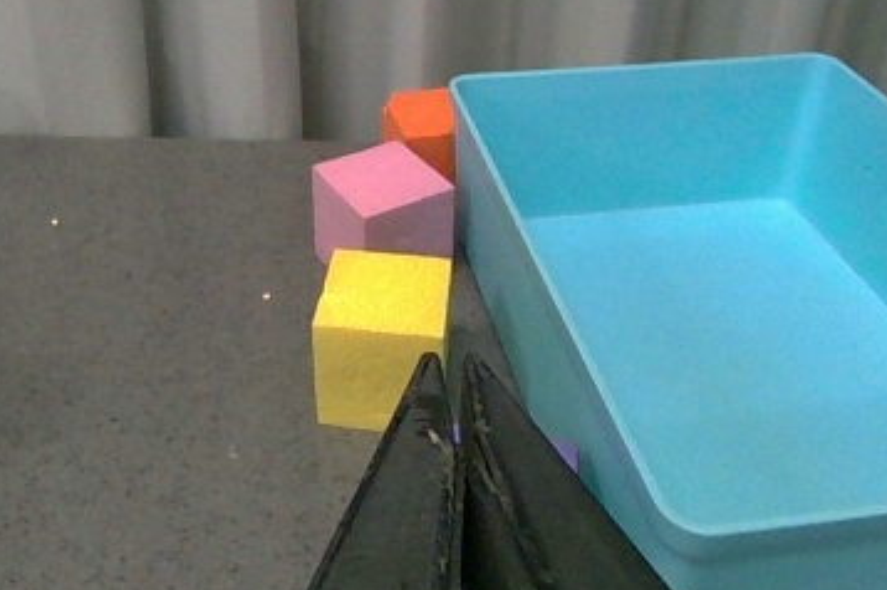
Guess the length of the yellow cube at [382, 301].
8.4 cm
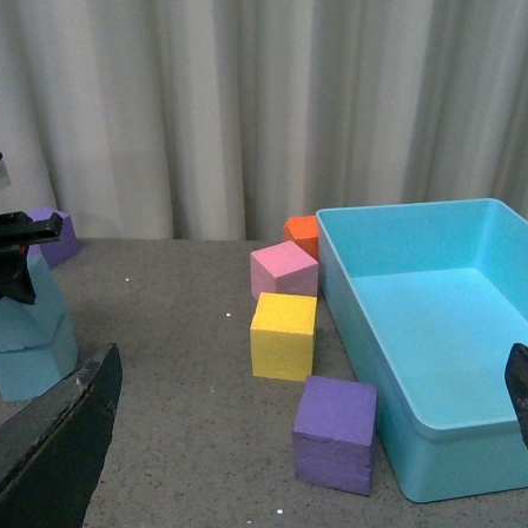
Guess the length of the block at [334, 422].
8.3 cm
